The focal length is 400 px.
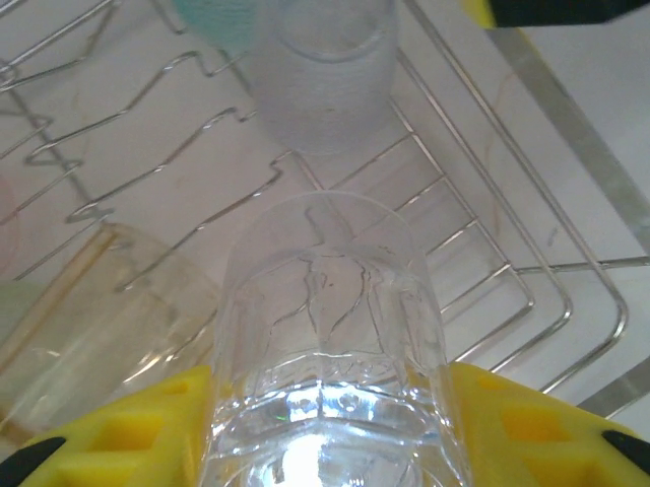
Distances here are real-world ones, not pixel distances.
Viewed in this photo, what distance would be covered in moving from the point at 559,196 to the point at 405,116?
10.9 centimetres

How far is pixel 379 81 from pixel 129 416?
0.147 metres

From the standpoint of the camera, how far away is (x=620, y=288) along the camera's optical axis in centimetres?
24.9

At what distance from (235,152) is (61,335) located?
15.2 cm

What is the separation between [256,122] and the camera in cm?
24.6

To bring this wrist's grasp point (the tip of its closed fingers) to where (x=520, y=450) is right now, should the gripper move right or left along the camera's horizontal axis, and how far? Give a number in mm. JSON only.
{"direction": "right", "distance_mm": 28}

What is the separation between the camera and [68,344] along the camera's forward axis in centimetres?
23.8

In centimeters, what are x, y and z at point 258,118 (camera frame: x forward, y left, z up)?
(24.6, 4.1, 7.7)

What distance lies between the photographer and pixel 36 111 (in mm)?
241

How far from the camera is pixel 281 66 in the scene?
15.3cm

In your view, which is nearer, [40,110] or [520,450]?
[520,450]

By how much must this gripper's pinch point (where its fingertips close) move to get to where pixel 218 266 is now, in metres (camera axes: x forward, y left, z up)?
(0.150, 0.067, 0.021)

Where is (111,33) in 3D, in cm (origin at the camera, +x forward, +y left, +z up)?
(24.4, 13.2, 12.9)

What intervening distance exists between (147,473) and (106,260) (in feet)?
0.694

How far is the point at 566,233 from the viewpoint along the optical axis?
0.249m

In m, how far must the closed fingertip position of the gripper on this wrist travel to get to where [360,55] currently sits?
0.117

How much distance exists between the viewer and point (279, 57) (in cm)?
15.0

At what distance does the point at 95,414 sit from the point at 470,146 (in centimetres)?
24.0

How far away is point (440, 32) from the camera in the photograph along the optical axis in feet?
0.821

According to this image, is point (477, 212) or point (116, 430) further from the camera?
point (477, 212)

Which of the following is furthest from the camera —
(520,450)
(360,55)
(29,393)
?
(29,393)

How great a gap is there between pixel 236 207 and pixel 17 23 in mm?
174

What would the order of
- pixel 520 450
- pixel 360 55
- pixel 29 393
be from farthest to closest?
pixel 29 393
pixel 360 55
pixel 520 450

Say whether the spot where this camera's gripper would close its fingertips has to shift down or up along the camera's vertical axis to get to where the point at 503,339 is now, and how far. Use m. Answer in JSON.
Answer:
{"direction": "down", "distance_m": 0.025}

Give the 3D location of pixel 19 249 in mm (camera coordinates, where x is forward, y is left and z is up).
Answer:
(240, 186, -4)

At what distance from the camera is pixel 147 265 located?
242 millimetres

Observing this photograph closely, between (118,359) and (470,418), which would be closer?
(470,418)
